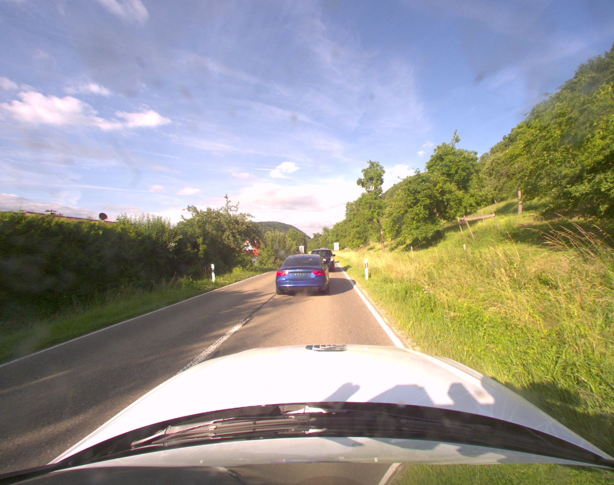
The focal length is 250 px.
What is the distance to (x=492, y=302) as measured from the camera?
4.66 meters

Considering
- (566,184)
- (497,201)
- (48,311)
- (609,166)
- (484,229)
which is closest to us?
(609,166)

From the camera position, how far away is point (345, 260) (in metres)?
29.3

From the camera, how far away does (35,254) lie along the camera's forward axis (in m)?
9.14

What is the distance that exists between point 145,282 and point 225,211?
1049 centimetres

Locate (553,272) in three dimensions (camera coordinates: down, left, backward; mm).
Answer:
(623, -5129, -4903)

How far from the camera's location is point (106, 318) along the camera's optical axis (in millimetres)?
6289

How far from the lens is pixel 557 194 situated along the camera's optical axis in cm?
819

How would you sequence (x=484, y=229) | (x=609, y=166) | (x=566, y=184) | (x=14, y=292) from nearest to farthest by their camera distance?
(x=609, y=166)
(x=566, y=184)
(x=14, y=292)
(x=484, y=229)

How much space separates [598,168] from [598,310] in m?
6.63

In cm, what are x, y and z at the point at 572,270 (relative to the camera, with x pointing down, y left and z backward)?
(53, -509, -450)

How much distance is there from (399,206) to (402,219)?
49.2 inches

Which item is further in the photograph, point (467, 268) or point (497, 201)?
point (497, 201)

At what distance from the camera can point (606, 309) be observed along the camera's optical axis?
3.44 metres

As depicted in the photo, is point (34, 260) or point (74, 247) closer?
point (34, 260)

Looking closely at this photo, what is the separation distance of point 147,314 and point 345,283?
24.0 feet

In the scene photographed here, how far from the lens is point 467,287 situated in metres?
6.64

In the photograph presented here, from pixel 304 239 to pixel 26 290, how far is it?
6837 cm

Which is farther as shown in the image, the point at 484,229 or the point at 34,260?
the point at 484,229

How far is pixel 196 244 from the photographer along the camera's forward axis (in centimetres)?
1742

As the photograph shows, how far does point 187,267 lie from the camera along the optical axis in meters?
18.1

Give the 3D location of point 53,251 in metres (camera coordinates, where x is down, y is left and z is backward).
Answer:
(0.31, 8.77, -9.34)

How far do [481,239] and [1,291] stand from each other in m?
20.4
